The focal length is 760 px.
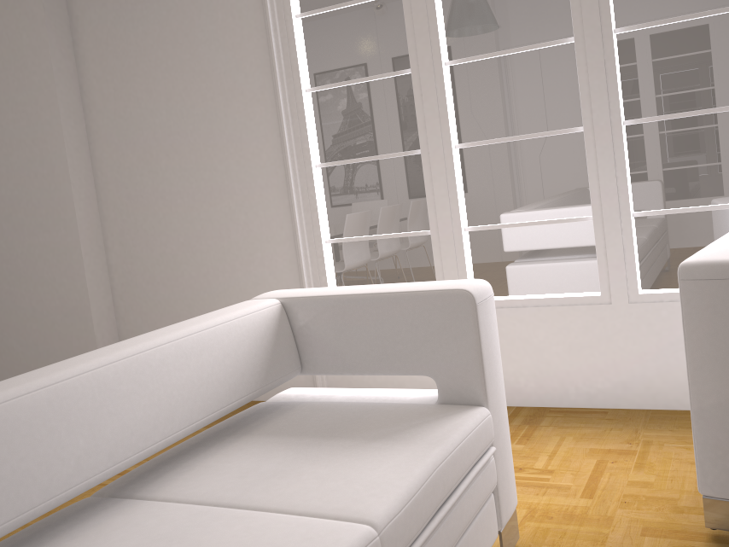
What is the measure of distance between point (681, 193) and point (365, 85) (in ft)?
5.32

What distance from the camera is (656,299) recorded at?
335 centimetres

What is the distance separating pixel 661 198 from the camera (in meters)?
3.31

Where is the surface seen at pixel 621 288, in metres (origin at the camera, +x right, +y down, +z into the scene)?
(1.16, 0.07, 3.41)

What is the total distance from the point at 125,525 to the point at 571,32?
2.76m

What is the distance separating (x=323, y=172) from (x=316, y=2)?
0.89 metres

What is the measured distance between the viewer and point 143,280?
4.69 metres

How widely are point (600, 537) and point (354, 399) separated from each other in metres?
0.88

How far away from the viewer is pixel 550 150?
3.49 metres

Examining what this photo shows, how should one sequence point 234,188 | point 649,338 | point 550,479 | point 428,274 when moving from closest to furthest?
point 550,479 < point 649,338 < point 428,274 < point 234,188

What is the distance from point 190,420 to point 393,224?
2.13 metres

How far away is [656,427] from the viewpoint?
321cm

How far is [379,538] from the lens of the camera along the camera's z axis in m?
1.53

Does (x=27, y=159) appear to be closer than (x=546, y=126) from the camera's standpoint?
No

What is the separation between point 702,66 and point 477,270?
137cm

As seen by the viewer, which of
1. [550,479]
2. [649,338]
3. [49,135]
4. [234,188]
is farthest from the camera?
[49,135]

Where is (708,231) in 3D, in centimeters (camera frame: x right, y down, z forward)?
(149, -18, 325)

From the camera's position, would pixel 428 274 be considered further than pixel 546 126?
Yes

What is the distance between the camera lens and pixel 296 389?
2.66 metres

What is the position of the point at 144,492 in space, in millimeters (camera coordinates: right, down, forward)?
(-524, 522, 1844)

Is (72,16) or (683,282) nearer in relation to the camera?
(683,282)

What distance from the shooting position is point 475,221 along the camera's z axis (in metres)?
3.71

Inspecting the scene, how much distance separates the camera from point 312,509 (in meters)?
1.62
